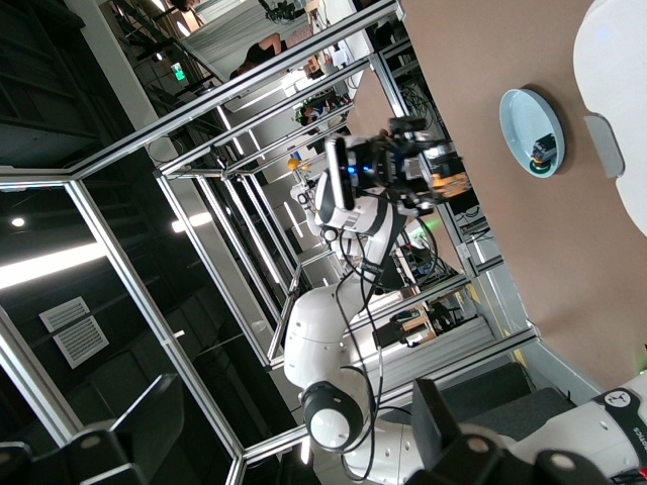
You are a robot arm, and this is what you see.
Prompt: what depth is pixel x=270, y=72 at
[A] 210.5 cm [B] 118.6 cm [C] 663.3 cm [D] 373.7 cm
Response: [B] 118.6 cm

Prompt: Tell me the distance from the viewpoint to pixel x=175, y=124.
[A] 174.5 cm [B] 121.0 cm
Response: [B] 121.0 cm

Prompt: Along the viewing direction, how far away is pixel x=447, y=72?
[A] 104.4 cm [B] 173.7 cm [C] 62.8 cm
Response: [A] 104.4 cm

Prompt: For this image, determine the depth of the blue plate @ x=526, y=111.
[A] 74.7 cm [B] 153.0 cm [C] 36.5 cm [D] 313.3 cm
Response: [A] 74.7 cm

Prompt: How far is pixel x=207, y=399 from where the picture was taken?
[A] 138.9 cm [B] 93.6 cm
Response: [A] 138.9 cm

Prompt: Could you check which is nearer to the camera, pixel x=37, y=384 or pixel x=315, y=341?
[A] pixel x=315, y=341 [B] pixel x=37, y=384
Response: [A] pixel x=315, y=341

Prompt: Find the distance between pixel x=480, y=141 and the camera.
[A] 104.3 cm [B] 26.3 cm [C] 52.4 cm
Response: [A] 104.3 cm

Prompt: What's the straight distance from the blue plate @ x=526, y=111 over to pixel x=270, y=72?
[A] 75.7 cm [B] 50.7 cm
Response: [A] 75.7 cm

